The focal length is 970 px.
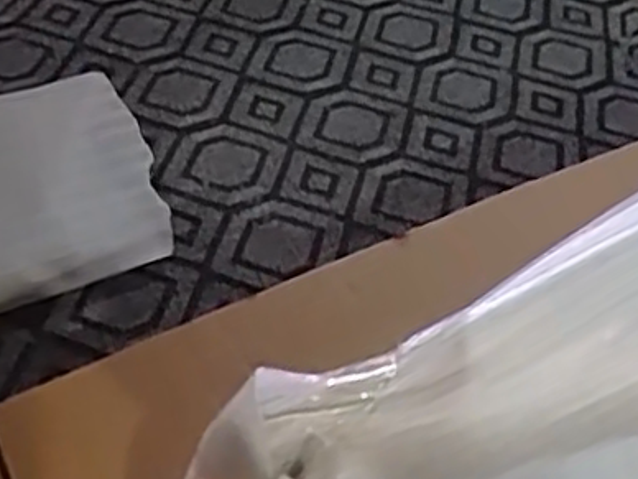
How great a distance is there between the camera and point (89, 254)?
0.957m

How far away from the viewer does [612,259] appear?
1.996 ft

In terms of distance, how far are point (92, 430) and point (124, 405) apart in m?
0.030

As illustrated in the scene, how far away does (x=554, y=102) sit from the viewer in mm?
1220

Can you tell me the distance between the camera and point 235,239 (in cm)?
104.3

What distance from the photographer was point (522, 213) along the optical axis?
91.7cm

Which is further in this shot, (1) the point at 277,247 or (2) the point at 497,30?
(2) the point at 497,30

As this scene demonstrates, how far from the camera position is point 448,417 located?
0.584m

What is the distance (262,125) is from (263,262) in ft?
0.700

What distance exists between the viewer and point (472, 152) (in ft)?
3.795

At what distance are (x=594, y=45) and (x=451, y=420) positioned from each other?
0.875m

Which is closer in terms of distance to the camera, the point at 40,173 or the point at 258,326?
the point at 258,326

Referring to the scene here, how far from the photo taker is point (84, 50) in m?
1.239

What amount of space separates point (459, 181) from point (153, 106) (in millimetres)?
380

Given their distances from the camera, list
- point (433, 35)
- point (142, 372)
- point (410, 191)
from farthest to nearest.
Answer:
point (433, 35), point (410, 191), point (142, 372)

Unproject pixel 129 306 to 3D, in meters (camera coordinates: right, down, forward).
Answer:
(-0.187, 0.066, 0.973)

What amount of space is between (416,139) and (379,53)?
0.180 meters

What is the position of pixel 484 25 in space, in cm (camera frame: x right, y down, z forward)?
(23.2, -30.0, 133.5)

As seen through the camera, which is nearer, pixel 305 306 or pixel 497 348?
pixel 497 348

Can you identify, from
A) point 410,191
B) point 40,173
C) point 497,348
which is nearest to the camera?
point 497,348

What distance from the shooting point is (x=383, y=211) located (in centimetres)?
108.3

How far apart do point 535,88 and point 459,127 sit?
0.133 metres

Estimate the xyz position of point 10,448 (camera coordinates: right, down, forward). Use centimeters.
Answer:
(-24.1, 16.3, 78.0)
